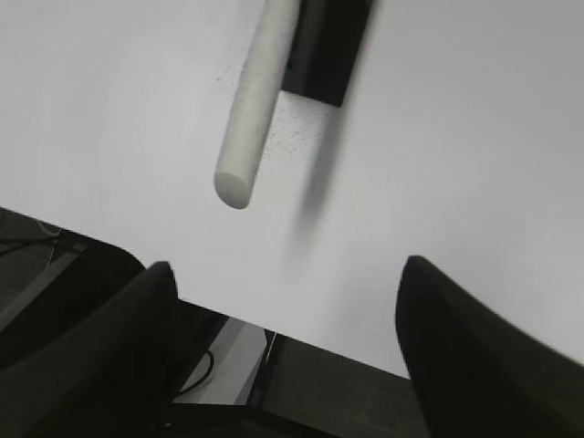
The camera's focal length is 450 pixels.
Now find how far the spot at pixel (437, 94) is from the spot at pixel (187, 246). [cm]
23.2 centimeters
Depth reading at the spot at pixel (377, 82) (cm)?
35.2 centimeters
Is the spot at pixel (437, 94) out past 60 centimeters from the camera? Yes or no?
No
